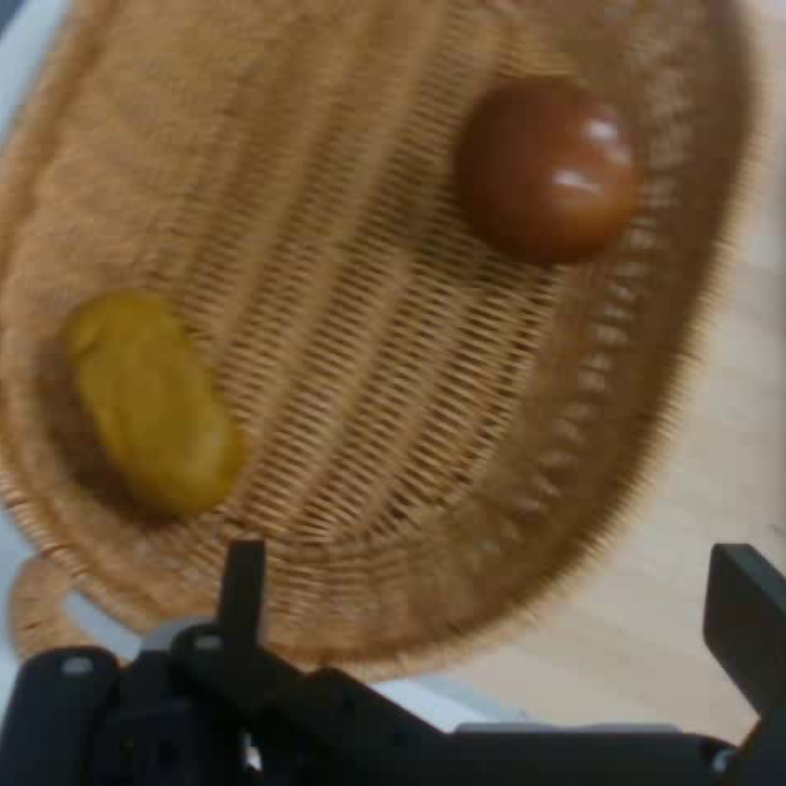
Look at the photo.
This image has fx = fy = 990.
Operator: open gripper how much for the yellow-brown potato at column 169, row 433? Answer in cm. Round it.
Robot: roughly 5 cm
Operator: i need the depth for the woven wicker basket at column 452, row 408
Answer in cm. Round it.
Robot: roughly 41 cm
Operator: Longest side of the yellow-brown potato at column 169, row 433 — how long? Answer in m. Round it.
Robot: roughly 0.09 m
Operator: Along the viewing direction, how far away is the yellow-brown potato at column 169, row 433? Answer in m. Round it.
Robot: roughly 0.36 m
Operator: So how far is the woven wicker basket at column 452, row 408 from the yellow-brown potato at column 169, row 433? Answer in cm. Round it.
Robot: roughly 12 cm
